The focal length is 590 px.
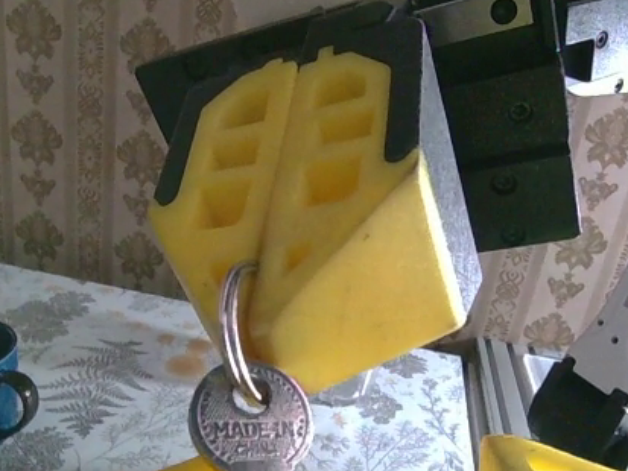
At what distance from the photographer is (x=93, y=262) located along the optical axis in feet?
2.767

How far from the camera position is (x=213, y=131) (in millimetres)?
115

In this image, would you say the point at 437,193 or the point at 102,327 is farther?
the point at 102,327

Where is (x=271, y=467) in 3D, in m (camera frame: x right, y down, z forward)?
(-0.006, 0.032, 0.081)

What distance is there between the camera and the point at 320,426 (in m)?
0.573

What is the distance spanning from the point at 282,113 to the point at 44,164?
77.9 centimetres

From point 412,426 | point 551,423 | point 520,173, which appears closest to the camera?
point 520,173

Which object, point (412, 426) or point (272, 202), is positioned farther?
point (412, 426)

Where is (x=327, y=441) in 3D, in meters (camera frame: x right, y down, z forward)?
(0.013, 0.194, 0.552)

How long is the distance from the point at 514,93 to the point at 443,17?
24 mm

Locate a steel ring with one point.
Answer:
[233,327]

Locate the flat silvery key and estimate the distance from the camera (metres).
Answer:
(250, 426), 0.081 metres

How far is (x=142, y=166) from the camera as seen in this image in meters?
0.782

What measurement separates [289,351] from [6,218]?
867 mm

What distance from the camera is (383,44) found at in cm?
11.3

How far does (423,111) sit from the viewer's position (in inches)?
3.87

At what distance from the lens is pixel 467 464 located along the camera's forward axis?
1.786 feet

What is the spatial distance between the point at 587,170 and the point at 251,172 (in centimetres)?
67.1

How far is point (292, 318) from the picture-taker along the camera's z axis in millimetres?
85
